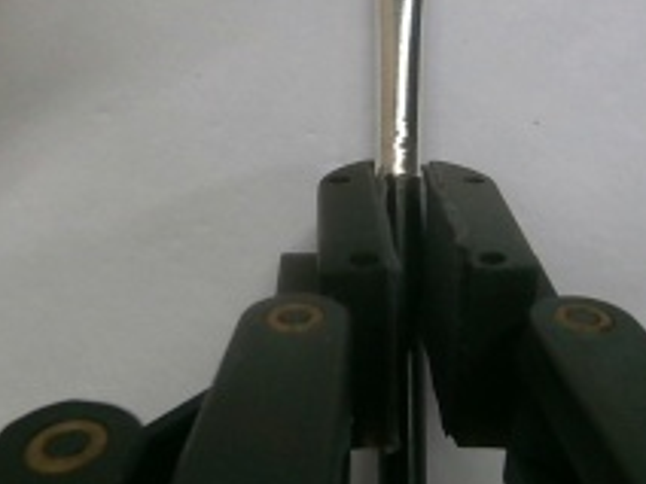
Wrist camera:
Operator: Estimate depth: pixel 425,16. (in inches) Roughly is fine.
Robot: 5
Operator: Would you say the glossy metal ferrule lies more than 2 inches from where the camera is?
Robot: yes
